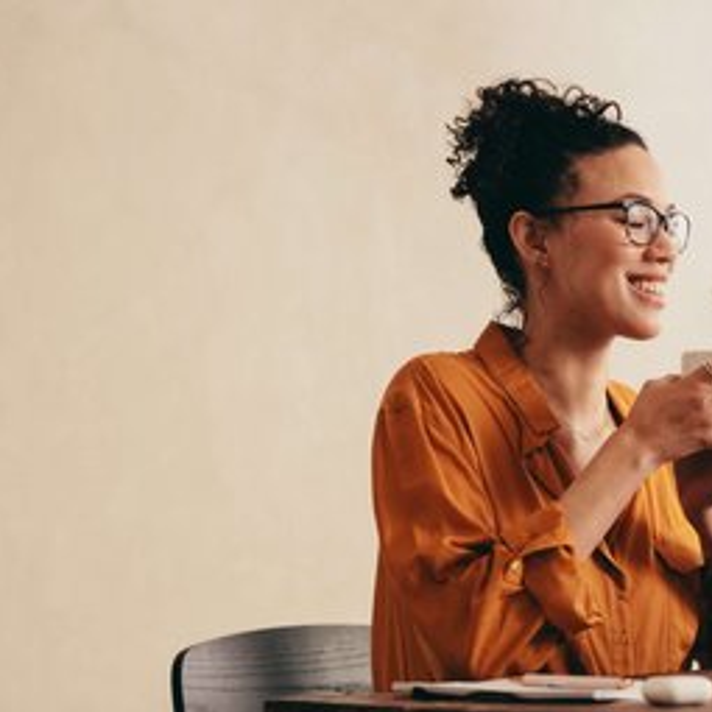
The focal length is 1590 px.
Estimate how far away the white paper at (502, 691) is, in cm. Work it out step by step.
Opposite edges: (393, 685), (641, 690)
Physical span across the view ≈ 20.1 cm
Span in the image = √((641 − 393)² + (690 − 685)²) = 248 px
Depth = focal length × physical span / span in the image = 1590 × 20.1 / 248 = 128.9 cm
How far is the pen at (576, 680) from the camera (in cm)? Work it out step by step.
Opposite edges: (519, 680), (631, 684)
Physical span across the view ≈ 9.5 cm
Span in the image = √((631 − 519)² + (684 − 680)²) = 112 px
Depth = focal length × physical span / span in the image = 1590 × 9.5 / 112 = 134.9 cm
